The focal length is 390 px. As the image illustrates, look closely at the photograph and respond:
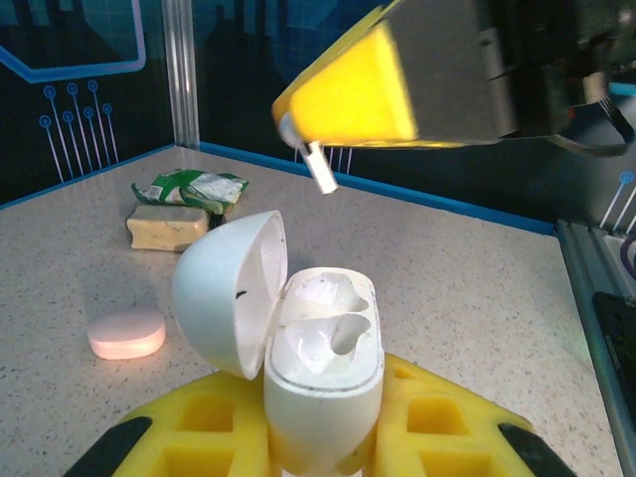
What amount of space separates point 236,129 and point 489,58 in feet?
2.39

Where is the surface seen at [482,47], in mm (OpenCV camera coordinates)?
(51, -59, 119)

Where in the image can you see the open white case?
(323, 348)

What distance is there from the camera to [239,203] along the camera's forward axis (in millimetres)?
581

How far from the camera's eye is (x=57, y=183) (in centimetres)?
60.7

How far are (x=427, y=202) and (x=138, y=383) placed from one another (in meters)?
0.54

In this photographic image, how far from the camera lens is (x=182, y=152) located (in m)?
0.75

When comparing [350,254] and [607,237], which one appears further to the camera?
[607,237]

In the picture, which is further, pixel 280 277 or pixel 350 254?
pixel 350 254

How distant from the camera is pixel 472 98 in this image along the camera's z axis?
0.399 ft

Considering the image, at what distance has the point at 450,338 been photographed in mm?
371

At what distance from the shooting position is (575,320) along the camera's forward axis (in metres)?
0.41

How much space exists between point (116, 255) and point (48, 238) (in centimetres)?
9.5

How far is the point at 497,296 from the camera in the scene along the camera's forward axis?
43.4cm

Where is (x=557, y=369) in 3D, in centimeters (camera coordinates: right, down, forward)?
(21.8, 11.9, 34.7)

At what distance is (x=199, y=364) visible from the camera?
31.8cm

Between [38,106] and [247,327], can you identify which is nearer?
[247,327]

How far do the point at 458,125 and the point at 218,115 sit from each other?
75.3 centimetres
